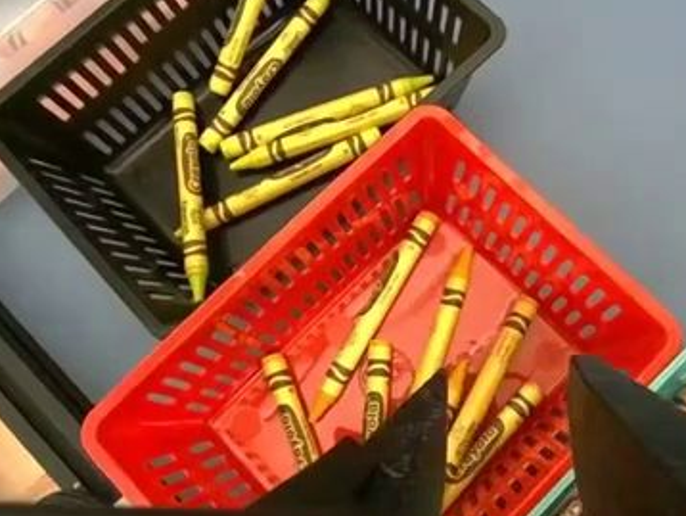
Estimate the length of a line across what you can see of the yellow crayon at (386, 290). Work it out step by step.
Real size ≈ 9.0 cm
Opposite edges: (313, 419), (431, 213)
Size in pixels = sqrt((431 - 313)^2 + (419 - 213)^2) = 237 px
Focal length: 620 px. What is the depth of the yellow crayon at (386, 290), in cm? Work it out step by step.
Depth = focal length * real size / size in pixels = 620 * 9.0 / 237 = 23.5 cm
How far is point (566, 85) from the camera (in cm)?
26.4
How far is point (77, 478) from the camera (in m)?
0.219
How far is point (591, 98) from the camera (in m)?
0.263
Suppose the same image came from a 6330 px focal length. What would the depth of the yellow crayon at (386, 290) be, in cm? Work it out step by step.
Depth = focal length * real size / size in pixels = 6330 * 9.0 / 237 = 240.4 cm
